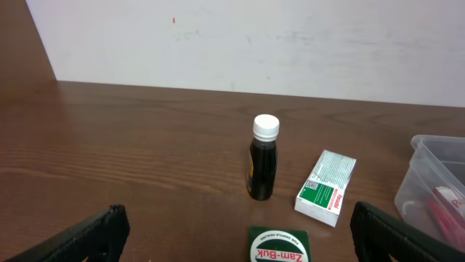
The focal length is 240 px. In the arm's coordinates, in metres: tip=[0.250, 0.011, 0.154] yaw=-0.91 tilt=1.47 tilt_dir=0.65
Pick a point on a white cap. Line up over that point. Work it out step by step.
White cap: at (265, 122)
Spot straight below the gripper: below the picture
Offset right in the picture ~ 0.039 m
Offset up in the picture ~ 0.169 m
Picture right, in the arm's axes = (cos(yaw), sin(yaw)) = (cos(-0.91), sin(-0.91)) = (0.614, -0.790)
Picture up, in the arm's axes = (-sin(yaw), cos(yaw)) = (0.790, 0.614)
Move = offset right * picture right + offset up * picture up = 0.039 * (0.614, -0.790) + 0.169 * (0.790, 0.614) = (0.157, 0.073) m
New position = tip + move = (0.250, 0.011) + (0.157, 0.073) = (0.407, 0.084) m
Distance to move = sqrt(0.157**2 + 0.073**2) = 0.173 m
Already lined up (within 0.02 m)? 0.173 >= 0.02, so no
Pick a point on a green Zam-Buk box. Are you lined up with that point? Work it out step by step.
Green Zam-Buk box: at (277, 244)
Spot straight below the gripper: below the picture
Offset right in the picture ~ 0.052 m
Offset up in the picture ~ 0.078 m
Picture right, in the arm's axes = (cos(yaw), sin(yaw)) = (cos(-0.91), sin(-0.91)) = (0.614, -0.790)
Picture up, in the arm's axes = (-sin(yaw), cos(yaw)) = (0.790, 0.614)
Move = offset right * picture right + offset up * picture up = 0.052 * (0.614, -0.790) + 0.078 * (0.790, 0.614) = (0.094, 0.007) m
New position = tip + move = (0.250, 0.011) + (0.094, 0.007) = (0.344, 0.018) m
Distance to move = sqrt(0.094**2 + 0.007**2) = 0.094 m
Lined up (within 0.02 m)? 0.094 >= 0.02, so no
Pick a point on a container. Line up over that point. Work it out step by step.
Container: at (430, 199)
Spot straight below the gripper: below the picture
Offset right in the picture ~ 0.216 m
Offset up in the picture ~ 0.111 m
Picture right, in the arm's axes = (cos(yaw), sin(yaw)) = (cos(-0.91), sin(-0.91)) = (0.614, -0.790)
Picture up, in the arm's axes = (-sin(yaw), cos(yaw)) = (0.790, 0.614)
Move = offset right * picture right + offset up * picture up = 0.216 * (0.614, -0.790) + 0.111 * (0.790, 0.614) = (0.220, -0.102) m
New position = tip + move = (0.250, 0.011) + (0.220, -0.102) = (0.470, -0.091) m
Distance to move = sqrt(0.220**2 + (-0.102)**2) = 0.242 m
Already lined up (within 0.02 m)? 0.242 >= 0.02, so no
